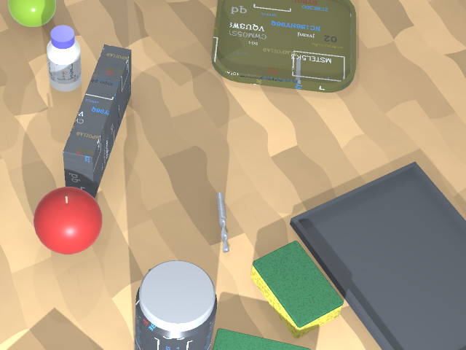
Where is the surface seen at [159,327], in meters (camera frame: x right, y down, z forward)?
(-0.072, 0.150, 0.975)

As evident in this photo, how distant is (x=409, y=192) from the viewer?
126.2 centimetres

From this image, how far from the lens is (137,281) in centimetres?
115.2

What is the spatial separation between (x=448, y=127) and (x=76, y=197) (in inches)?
20.58

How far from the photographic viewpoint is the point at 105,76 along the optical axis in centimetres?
122.3

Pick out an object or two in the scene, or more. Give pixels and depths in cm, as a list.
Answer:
- sponge (296, 289): 112.7 cm
- jar (175, 308): 97.6 cm

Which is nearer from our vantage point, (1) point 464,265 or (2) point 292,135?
(1) point 464,265

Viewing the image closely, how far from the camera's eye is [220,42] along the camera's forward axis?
1.393 meters

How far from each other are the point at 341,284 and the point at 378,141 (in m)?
0.241

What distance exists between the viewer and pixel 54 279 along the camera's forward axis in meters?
1.143

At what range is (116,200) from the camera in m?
1.217

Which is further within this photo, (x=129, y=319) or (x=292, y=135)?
(x=292, y=135)

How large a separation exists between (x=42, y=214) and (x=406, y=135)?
502mm

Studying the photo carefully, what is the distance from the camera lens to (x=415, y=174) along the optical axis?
50.44 inches

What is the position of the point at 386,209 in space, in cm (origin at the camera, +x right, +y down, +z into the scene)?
(19.3, 4.3, 124.3)

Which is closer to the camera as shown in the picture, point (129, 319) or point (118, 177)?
point (129, 319)

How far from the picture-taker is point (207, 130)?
1.298 metres

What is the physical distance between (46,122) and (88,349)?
33.3cm
